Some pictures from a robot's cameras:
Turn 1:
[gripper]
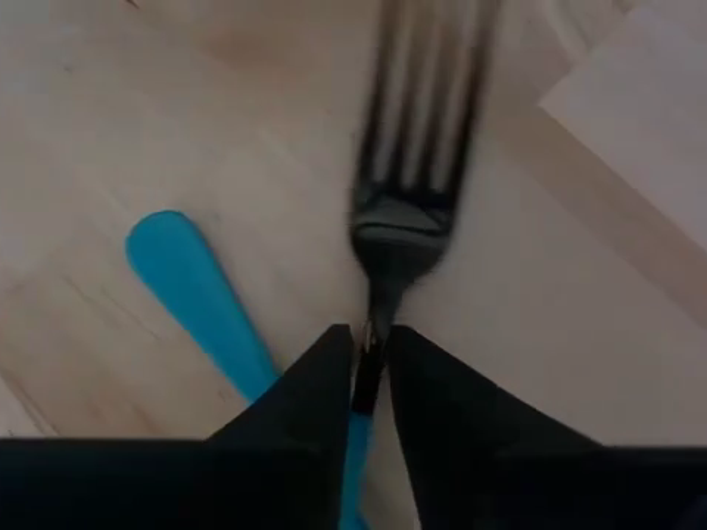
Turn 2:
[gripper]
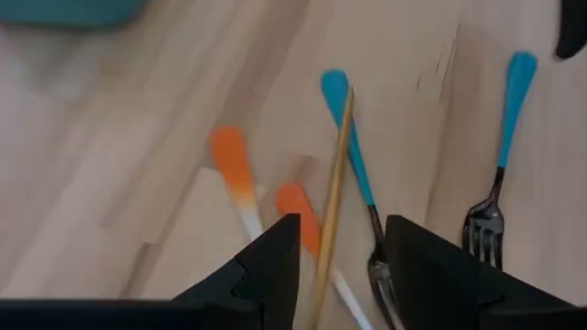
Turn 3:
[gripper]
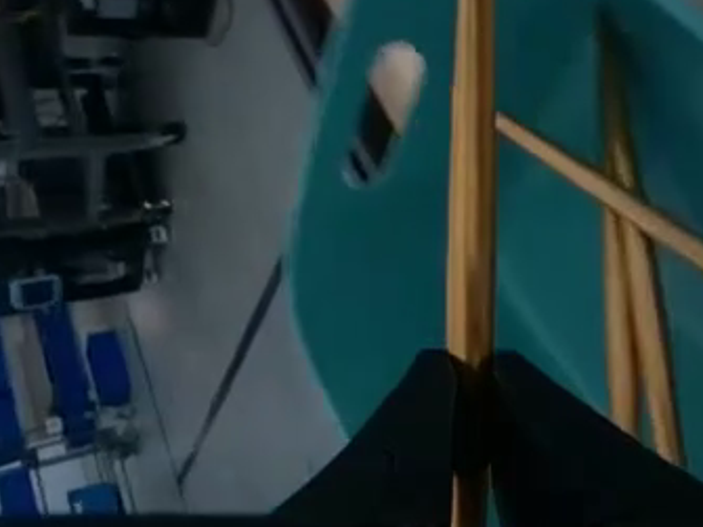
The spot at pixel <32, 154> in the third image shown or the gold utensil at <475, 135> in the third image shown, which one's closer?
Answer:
the gold utensil at <475, 135> in the third image shown
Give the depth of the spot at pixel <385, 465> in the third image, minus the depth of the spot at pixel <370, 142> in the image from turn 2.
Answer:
-154 mm
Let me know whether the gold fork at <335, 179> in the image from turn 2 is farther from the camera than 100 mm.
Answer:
yes
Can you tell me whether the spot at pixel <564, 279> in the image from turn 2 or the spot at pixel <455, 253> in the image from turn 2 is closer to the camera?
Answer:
the spot at pixel <455, 253> in the image from turn 2
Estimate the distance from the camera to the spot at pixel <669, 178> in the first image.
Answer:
around 105 mm
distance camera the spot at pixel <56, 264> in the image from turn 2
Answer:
around 194 mm
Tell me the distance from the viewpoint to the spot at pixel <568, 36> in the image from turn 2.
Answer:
around 131 mm
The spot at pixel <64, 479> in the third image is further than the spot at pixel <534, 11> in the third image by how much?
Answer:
around 4557 mm
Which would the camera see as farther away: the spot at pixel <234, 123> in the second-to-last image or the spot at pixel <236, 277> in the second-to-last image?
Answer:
the spot at pixel <234, 123> in the second-to-last image
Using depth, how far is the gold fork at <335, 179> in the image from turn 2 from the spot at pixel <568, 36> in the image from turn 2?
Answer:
around 126 mm
